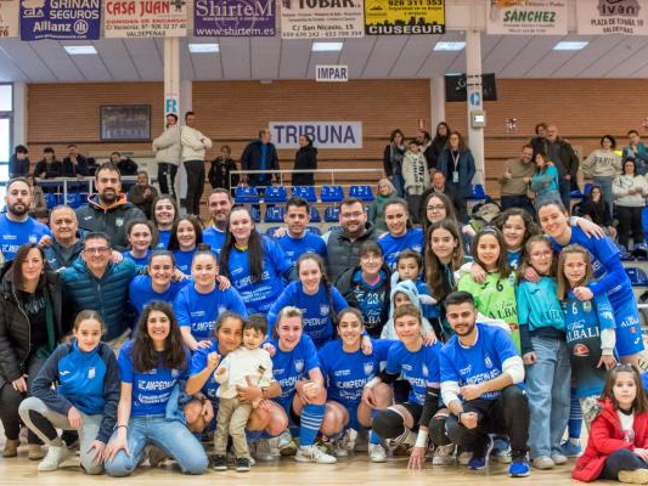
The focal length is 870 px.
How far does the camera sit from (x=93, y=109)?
67.9 feet

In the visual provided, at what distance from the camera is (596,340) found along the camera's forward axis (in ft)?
17.9

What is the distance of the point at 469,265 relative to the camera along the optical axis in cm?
559

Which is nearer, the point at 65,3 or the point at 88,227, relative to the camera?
the point at 88,227

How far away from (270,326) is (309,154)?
11.3 m

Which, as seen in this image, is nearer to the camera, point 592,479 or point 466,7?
point 592,479

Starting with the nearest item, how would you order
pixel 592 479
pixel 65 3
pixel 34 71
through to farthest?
1. pixel 592 479
2. pixel 65 3
3. pixel 34 71

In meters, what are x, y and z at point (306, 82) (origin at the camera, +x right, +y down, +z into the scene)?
(-0.42, -3.89, 21.11)

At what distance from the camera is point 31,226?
20.8 ft

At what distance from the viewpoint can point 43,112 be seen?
2058cm

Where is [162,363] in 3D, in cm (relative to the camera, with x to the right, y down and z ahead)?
(-98, 74, 527)

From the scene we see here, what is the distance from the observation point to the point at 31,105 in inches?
808

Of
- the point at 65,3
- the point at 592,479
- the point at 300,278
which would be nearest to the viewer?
the point at 592,479

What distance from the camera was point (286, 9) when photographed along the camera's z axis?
1389 centimetres

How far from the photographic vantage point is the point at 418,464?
5.31m

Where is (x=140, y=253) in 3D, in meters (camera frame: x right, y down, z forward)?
(-1.30, 0.07, 6.12)

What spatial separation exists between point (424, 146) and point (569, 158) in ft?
8.04

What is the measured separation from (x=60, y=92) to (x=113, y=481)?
17318mm

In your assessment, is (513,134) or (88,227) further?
(513,134)

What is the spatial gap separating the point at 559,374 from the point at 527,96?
56.1 ft

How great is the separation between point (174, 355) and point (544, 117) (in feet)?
59.1

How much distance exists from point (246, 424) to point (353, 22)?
9.77 meters

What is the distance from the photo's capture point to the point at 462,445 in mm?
5201
